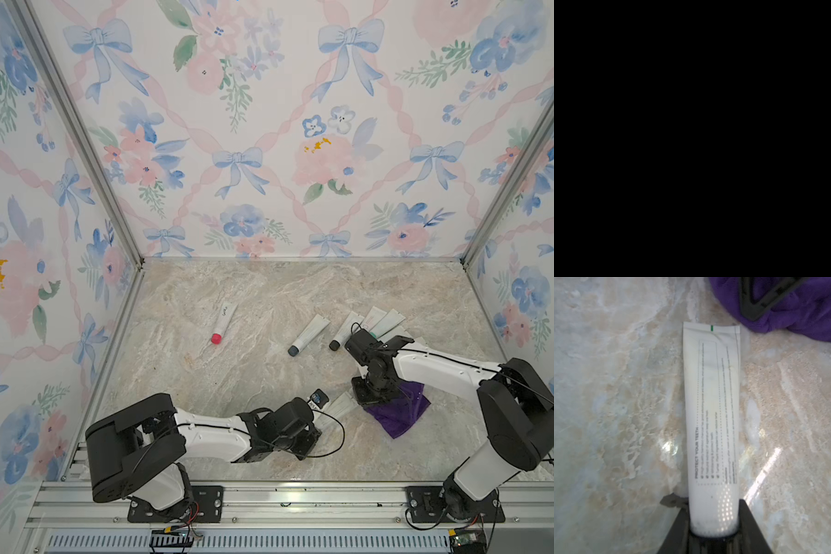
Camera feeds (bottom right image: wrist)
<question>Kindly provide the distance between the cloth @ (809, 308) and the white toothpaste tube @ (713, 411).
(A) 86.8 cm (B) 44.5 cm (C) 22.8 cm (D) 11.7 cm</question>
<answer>(D) 11.7 cm</answer>
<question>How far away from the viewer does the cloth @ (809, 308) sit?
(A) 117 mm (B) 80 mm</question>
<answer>(A) 117 mm</answer>
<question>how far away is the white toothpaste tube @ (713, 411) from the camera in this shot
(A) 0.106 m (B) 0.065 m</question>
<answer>(A) 0.106 m</answer>
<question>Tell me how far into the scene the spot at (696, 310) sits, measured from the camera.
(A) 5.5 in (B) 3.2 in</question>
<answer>(A) 5.5 in</answer>
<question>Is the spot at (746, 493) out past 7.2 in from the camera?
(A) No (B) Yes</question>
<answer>(A) No</answer>
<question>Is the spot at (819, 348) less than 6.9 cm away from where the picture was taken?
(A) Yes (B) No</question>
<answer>(B) No</answer>
